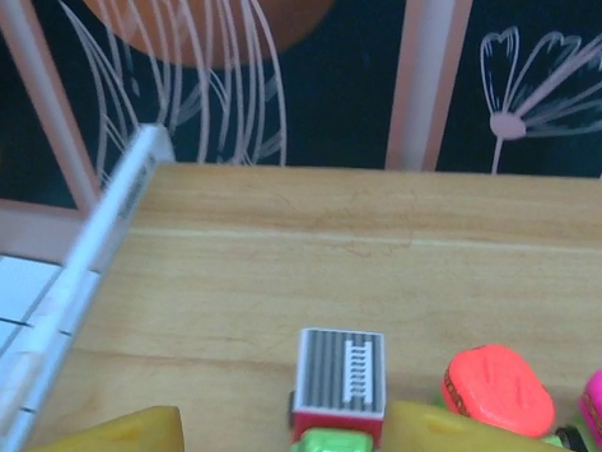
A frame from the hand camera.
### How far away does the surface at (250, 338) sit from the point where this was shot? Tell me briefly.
From the viewpoint of this photo, the surface at (250, 338) is 20 cm away.

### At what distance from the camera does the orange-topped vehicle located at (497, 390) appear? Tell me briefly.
The orange-topped vehicle located at (497, 390) lies at roughly 15 cm from the camera.

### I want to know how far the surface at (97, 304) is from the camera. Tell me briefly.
The surface at (97, 304) has a depth from the camera of 21 cm.

